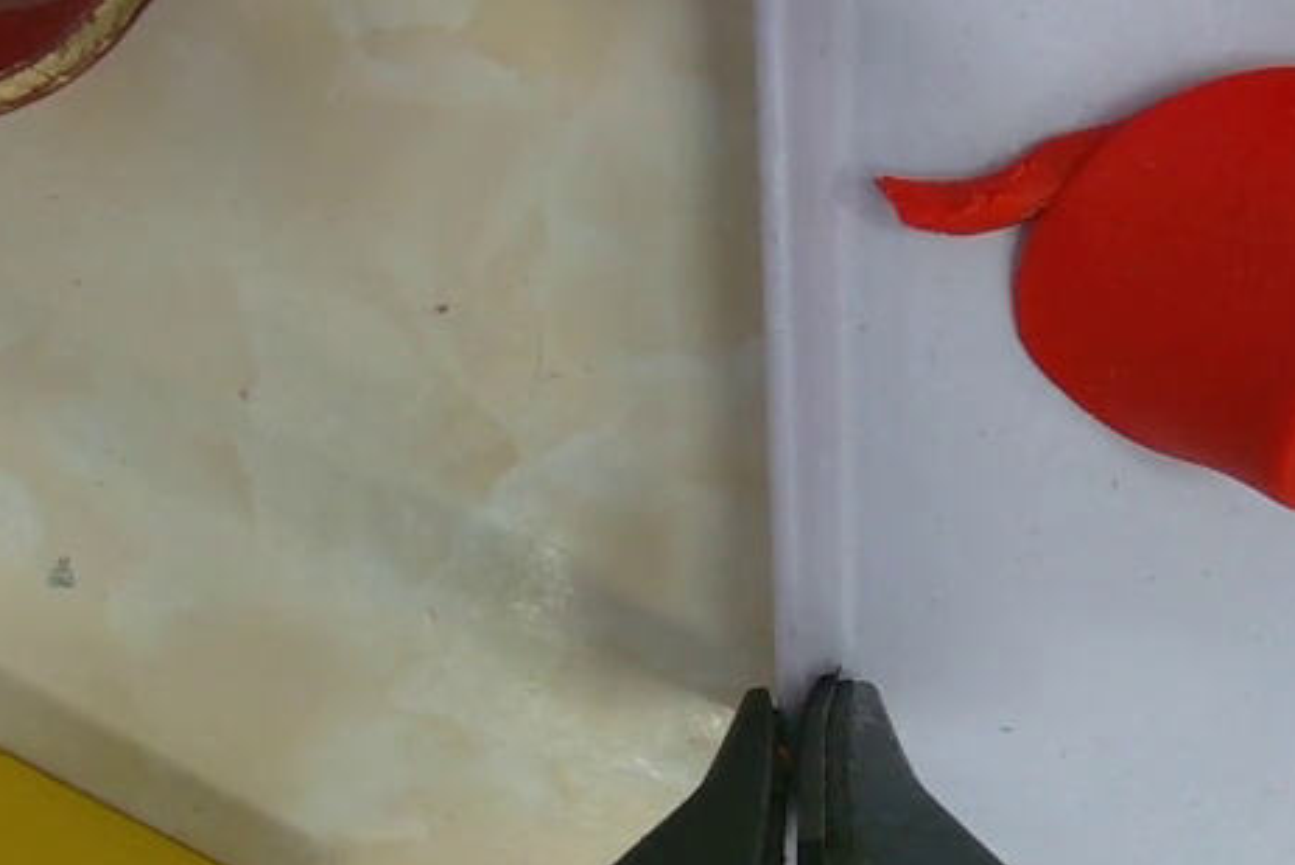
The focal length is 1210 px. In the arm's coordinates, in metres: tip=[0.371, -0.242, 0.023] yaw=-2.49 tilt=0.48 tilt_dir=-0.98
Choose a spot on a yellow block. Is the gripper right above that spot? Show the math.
Yellow block: pixel (9, 849)
Where the gripper would land: (815, 695)
Gap right in the image ≈ -0.095 m
Gap up in the image ≈ -0.011 m
Image right, in the arm's axes = (cos(yaw), sin(yaw)) = (cos(-2.49), sin(-2.49)) = (-0.795, -0.606)
Image up, in the arm's axes = (-sin(yaw), cos(yaw)) = (0.606, -0.795)
Move = gap right · image right + gap up · image up = -0.095 · (-0.795, -0.606) + (-0.011) · (0.606, -0.795) = (0.069, 0.066) m
Target = tip + move = (0.371, -0.242) + (0.069, 0.066) = (0.440, -0.176) m
Length of the move = √(0.069² + 0.066²) = 0.095 m
Lined up (within 0.02 m)? 0.095 ≥ 0.02, so no
